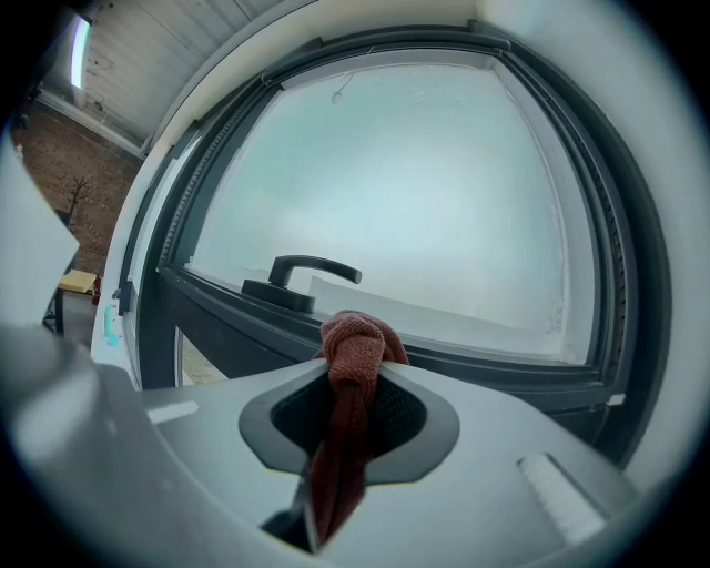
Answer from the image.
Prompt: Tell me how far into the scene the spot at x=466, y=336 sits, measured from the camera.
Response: Approximately 16.3 cm.

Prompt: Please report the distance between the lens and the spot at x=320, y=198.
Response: Roughly 25.2 cm from the viewpoint.

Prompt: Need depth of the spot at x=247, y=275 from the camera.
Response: Close to 26.8 cm.

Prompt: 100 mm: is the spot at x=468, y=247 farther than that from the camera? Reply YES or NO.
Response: YES

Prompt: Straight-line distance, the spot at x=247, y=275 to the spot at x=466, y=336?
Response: My estimate is 33.9 cm.

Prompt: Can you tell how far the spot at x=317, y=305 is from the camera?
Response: It's 21.9 cm away.

